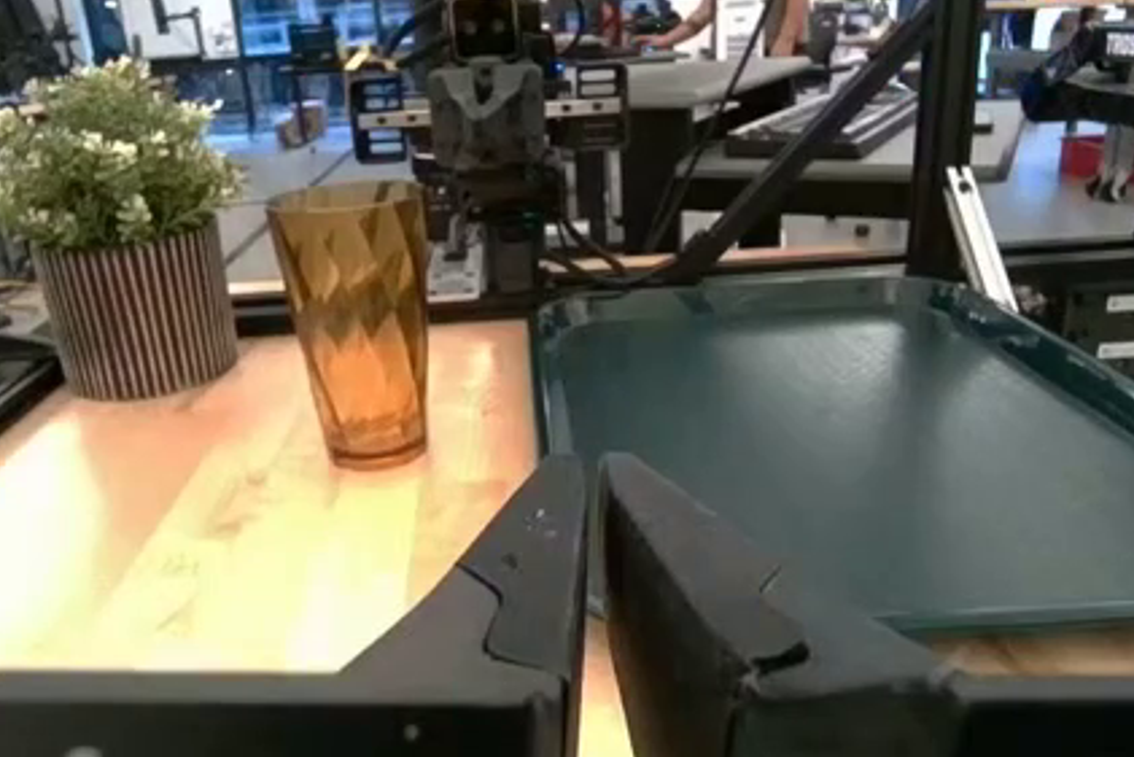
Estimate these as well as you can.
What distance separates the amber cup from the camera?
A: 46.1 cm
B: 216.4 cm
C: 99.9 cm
A

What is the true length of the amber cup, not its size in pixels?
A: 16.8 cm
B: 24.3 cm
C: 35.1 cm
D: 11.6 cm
A

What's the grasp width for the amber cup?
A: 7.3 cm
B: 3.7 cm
A

